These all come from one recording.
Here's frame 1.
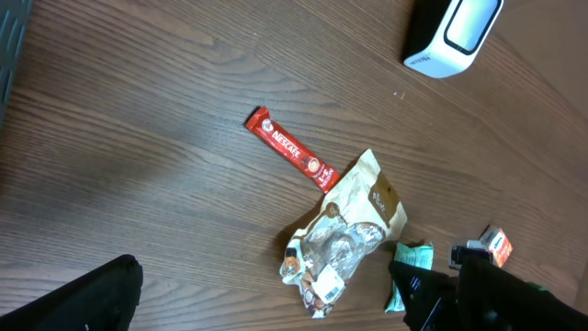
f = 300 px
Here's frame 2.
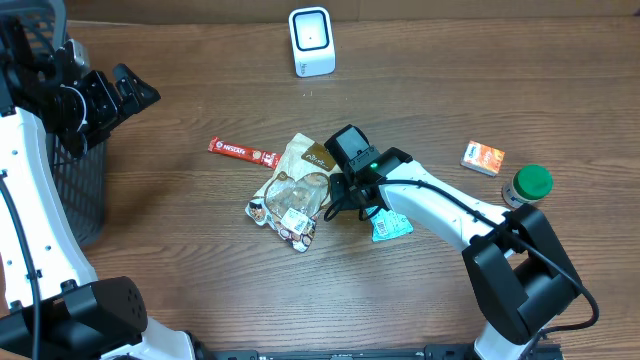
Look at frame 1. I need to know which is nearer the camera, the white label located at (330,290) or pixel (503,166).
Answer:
That's the white label located at (330,290).
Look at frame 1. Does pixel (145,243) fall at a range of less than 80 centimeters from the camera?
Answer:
Yep.
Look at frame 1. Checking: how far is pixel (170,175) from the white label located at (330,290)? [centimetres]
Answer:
Roughly 26 centimeters in a straight line.
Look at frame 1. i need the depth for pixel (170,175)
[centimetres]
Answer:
Around 33 centimeters.
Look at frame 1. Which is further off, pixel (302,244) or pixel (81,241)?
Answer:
Pixel (302,244) is deeper.
